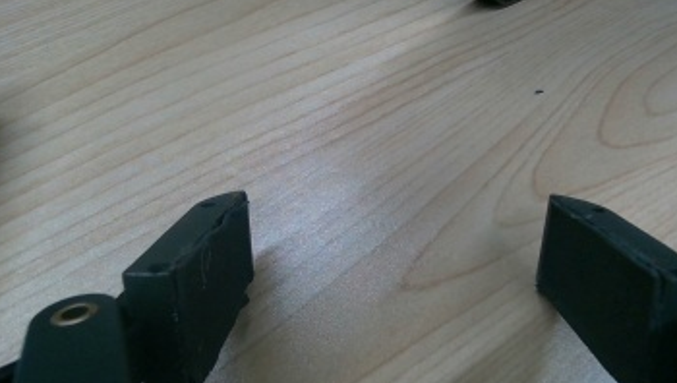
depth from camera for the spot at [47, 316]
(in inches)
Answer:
~2.3 inches
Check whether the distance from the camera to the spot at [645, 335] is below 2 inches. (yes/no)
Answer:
no
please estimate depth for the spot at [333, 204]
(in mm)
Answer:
~113 millimeters
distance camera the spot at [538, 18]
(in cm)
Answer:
~14.9 centimeters
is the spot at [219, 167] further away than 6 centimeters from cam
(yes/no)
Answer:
yes
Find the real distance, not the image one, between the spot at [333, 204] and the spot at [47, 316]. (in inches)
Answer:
~2.7 inches
